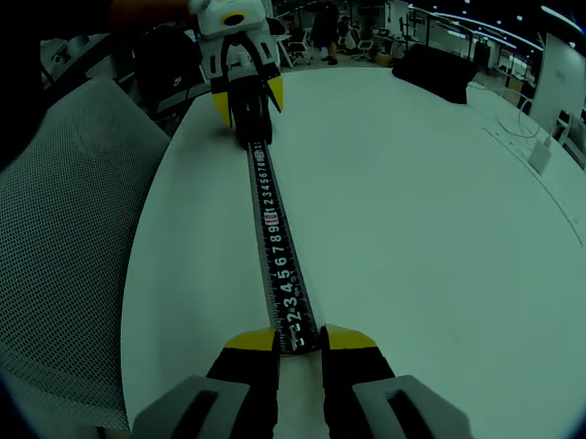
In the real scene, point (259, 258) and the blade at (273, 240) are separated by 1.9 cm, point to point.
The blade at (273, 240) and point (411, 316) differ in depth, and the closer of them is point (411, 316).
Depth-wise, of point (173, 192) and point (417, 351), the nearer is point (417, 351).
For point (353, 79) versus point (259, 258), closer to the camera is point (259, 258).
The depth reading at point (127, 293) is 15.1 cm.
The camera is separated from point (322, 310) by 13.2 cm.
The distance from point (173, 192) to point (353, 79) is 47.9 cm.
